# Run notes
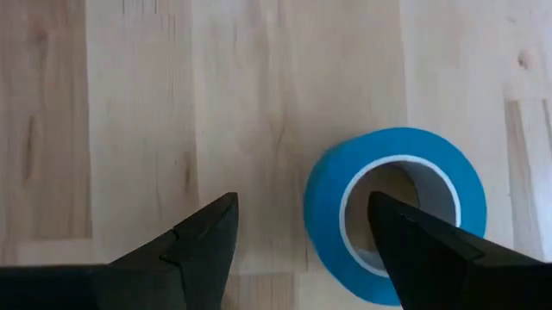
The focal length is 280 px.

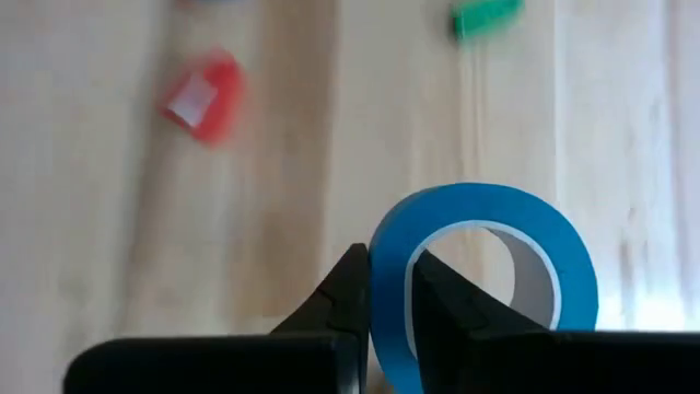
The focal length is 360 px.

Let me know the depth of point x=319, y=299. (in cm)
~7 centimetres.
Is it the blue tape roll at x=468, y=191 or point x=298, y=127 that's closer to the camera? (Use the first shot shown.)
The blue tape roll at x=468, y=191.
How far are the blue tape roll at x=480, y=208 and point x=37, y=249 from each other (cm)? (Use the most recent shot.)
~18 centimetres.
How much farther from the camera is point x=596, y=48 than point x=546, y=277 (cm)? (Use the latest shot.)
~13 centimetres.
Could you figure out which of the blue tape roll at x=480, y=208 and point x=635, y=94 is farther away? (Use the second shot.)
Point x=635, y=94.
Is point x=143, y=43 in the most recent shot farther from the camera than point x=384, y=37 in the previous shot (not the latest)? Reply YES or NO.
YES.
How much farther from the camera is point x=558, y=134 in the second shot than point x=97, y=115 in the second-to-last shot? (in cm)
10 centimetres.
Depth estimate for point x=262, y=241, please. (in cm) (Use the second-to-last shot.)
~12 centimetres.
